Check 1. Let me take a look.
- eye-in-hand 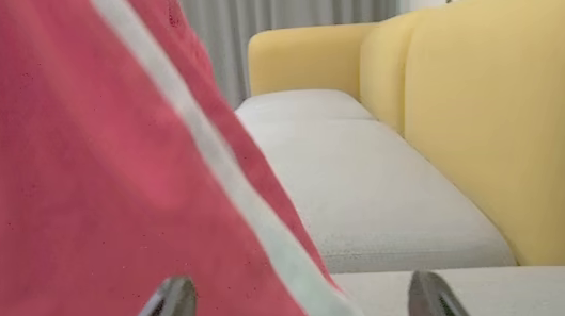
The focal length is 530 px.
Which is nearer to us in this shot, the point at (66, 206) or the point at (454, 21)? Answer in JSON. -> {"estimate": "point at (66, 206)"}
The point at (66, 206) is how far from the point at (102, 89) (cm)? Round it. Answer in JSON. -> {"estimate_cm": 4}
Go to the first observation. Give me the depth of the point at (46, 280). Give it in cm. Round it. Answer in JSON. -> {"estimate_cm": 19}
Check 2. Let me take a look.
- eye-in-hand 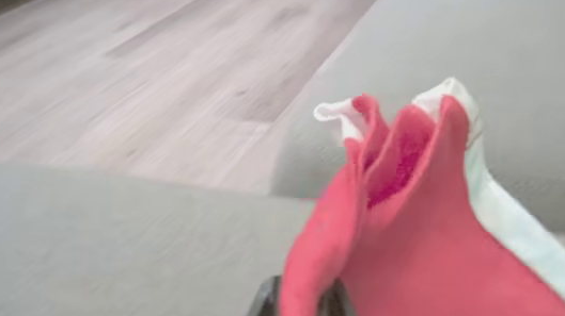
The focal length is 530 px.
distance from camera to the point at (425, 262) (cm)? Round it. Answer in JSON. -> {"estimate_cm": 14}
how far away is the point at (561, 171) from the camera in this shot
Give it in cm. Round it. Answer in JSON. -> {"estimate_cm": 42}
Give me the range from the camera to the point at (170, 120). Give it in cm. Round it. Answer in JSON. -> {"estimate_cm": 137}
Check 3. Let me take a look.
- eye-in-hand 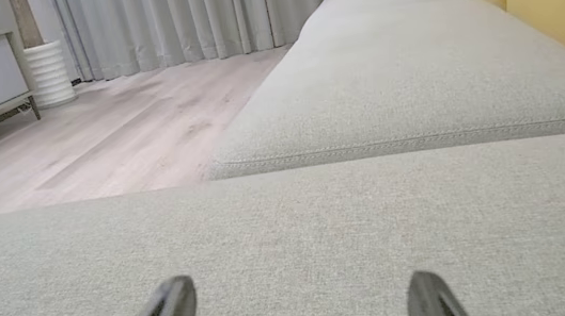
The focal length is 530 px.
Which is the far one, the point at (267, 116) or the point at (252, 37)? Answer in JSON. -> {"estimate": "point at (252, 37)"}
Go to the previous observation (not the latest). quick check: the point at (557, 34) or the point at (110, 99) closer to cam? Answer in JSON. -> {"estimate": "point at (557, 34)"}
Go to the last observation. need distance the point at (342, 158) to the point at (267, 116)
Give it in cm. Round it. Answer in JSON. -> {"estimate_cm": 15}
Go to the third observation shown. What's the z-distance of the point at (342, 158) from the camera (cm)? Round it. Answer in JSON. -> {"estimate_cm": 66}
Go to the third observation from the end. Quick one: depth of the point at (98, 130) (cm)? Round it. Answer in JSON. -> {"estimate_cm": 19}
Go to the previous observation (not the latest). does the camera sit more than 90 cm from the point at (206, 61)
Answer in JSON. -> {"estimate": true}
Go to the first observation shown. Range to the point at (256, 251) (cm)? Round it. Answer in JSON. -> {"estimate_cm": 20}
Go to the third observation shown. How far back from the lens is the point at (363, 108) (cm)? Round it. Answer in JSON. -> {"estimate_cm": 70}
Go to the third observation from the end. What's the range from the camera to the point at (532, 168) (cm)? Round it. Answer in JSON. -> {"estimate_cm": 69}
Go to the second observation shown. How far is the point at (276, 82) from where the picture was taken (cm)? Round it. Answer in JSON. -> {"estimate_cm": 150}
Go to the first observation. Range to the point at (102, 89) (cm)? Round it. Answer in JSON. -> {"estimate_cm": 19}
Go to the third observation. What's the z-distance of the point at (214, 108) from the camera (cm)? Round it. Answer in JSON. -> {"estimate_cm": 252}
